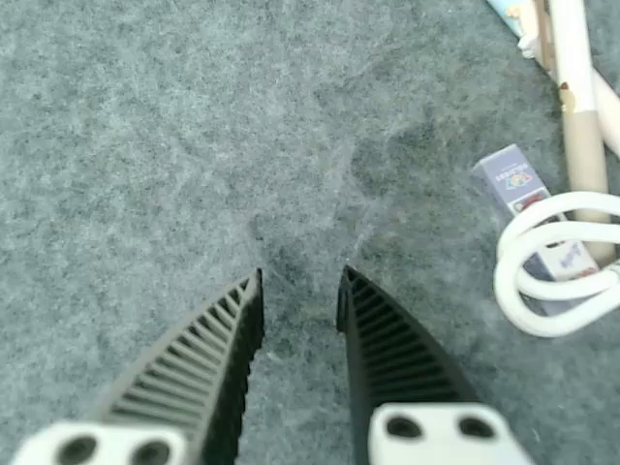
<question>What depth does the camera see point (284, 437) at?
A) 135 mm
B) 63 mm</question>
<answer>A</answer>
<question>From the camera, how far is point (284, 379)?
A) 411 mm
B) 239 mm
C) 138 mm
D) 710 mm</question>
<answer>C</answer>
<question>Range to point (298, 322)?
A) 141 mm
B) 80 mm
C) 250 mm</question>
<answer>A</answer>
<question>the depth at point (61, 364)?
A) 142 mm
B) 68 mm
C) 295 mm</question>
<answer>A</answer>
